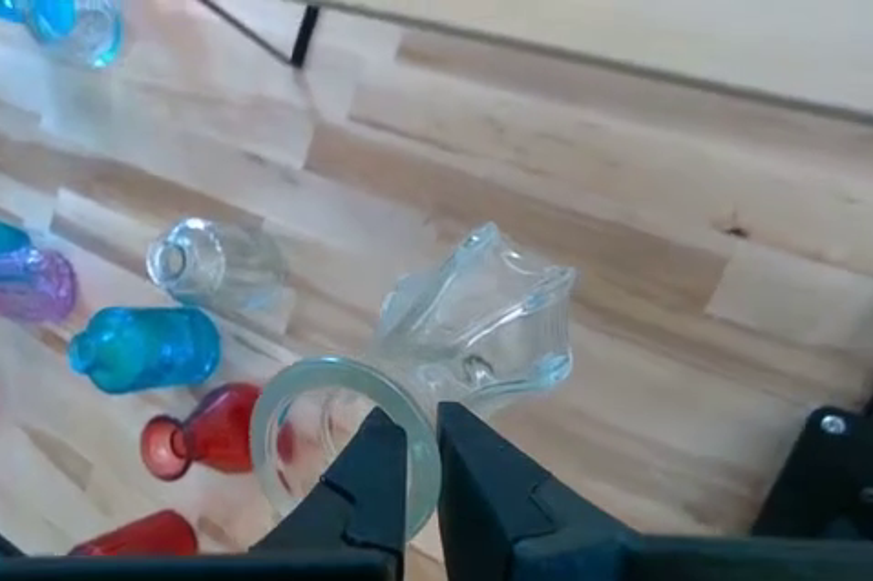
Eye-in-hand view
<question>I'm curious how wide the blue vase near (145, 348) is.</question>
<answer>2.2 in</answer>
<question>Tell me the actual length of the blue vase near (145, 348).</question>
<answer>4.4 in</answer>
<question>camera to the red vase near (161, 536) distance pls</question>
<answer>18.8 in</answer>
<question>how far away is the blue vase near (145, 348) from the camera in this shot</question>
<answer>16.5 in</answer>
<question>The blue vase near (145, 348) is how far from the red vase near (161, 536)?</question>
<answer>6.5 in</answer>
